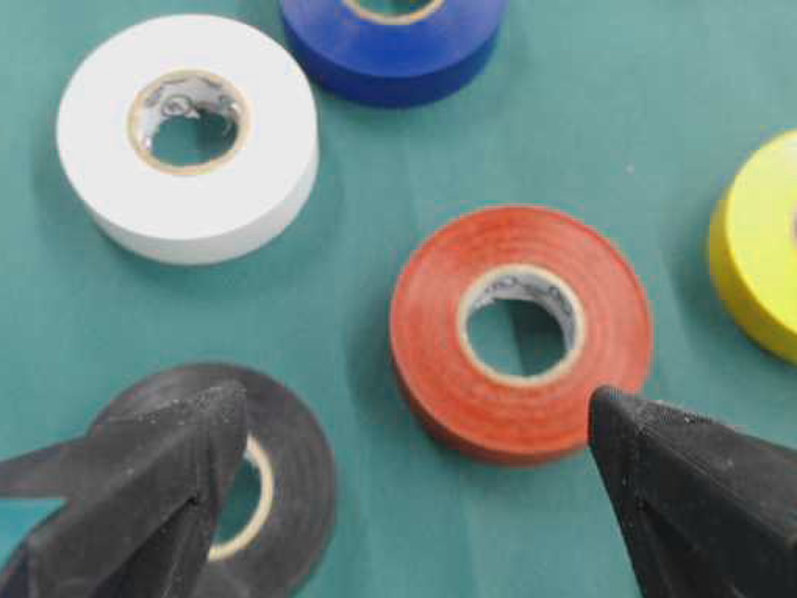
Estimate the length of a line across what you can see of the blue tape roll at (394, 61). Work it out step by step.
Actual span ≈ 6.2 cm
Edges: (294, 53), (489, 53)
Span in pixels = 489 − 294 = 195 px
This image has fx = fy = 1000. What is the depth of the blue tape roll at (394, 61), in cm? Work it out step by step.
Depth = focal length × actual span ÷ span in pixels = 1000 × 6.2 ÷ 195 = 31.8 cm
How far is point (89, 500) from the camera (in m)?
0.11
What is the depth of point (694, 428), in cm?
13.2
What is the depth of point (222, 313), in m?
0.30
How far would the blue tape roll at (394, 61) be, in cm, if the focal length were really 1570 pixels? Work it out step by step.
Depth = focal length × actual span ÷ span in pixels = 1570 × 6.2 ÷ 195 = 49.9 cm
